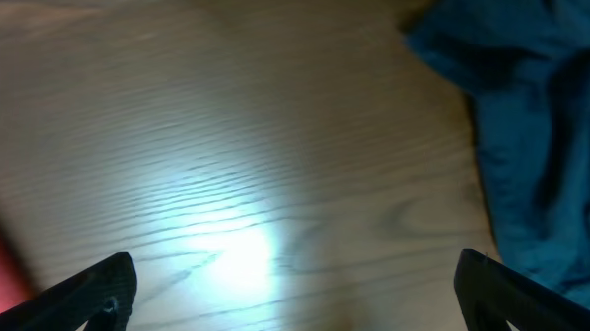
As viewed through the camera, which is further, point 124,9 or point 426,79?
point 426,79

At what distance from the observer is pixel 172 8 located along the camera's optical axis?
0.197 metres

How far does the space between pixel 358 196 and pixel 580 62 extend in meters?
0.185

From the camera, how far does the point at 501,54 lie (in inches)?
9.21

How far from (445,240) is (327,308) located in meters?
0.124

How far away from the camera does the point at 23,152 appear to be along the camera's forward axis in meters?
0.208

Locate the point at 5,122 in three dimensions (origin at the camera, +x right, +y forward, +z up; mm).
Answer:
(-182, 201, 27)

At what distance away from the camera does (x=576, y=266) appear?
0.913 feet

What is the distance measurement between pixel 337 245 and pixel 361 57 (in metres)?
0.152

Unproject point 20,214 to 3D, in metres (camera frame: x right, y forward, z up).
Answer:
(-0.189, 0.221, -0.034)

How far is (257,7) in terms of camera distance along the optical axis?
0.205 m

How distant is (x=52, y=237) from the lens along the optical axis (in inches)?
9.07

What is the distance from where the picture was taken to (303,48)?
0.219 m

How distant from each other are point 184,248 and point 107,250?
0.182ft

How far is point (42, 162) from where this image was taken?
0.698ft

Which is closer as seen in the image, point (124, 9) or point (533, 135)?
point (124, 9)

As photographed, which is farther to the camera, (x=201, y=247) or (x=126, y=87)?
(x=201, y=247)

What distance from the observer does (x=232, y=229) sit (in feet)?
0.834

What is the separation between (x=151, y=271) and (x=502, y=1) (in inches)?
12.58

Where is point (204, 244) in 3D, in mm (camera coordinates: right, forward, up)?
(-70, 254, -62)

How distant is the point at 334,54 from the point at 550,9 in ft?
0.489
